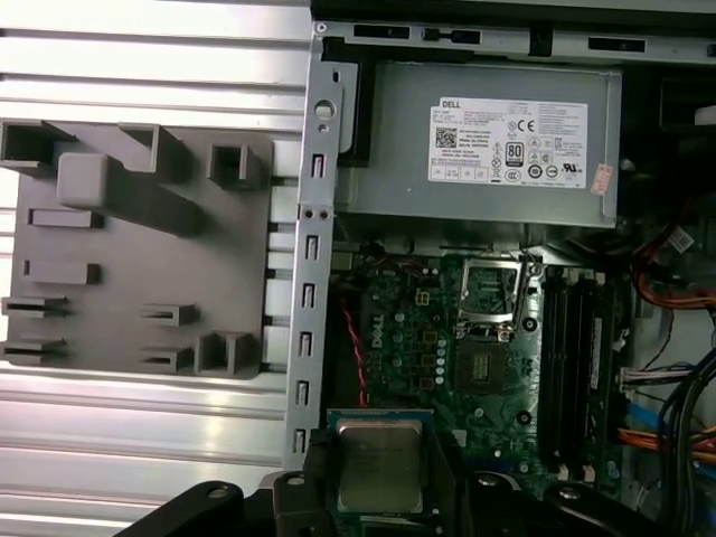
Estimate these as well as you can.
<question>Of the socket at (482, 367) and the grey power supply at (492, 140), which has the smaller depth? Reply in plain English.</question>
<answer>Of the socket at (482, 367) and the grey power supply at (492, 140), nearest the camera position is the grey power supply.</answer>
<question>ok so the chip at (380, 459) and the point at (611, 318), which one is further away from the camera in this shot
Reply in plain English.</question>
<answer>Of the chip at (380, 459) and the point at (611, 318), the one with the larger depth is the point at (611, 318).</answer>
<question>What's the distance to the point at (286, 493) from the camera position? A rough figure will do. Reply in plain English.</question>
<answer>The estimated depth of the point at (286, 493) from the camera is 10cm.</answer>
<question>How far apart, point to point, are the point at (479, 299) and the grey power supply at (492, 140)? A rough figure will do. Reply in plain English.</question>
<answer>Straight-line distance, the point at (479, 299) to the grey power supply at (492, 140): 17cm.</answer>
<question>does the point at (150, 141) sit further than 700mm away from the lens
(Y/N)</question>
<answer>N</answer>
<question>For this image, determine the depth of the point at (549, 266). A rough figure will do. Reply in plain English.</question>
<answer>In this image, the depth of the point at (549, 266) is roughly 36cm.</answer>
